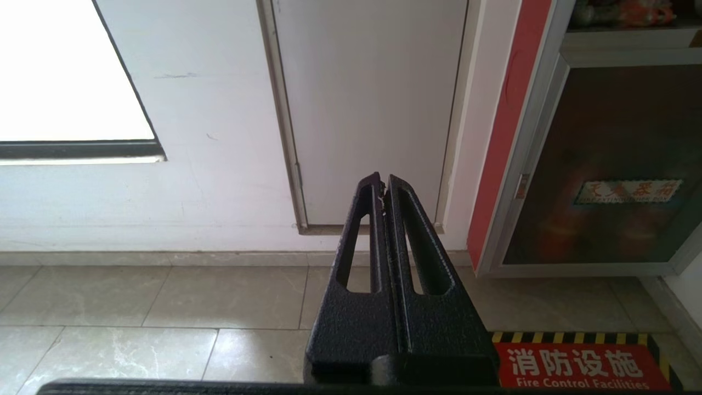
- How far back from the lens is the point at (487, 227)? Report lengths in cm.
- About 114.5 centimeters.
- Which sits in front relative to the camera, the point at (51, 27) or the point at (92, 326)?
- The point at (51, 27).
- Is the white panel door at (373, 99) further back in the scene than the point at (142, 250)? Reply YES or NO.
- NO.
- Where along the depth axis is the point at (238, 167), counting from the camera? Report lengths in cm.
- About 121.8 centimeters.
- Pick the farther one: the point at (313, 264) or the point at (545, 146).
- The point at (313, 264).
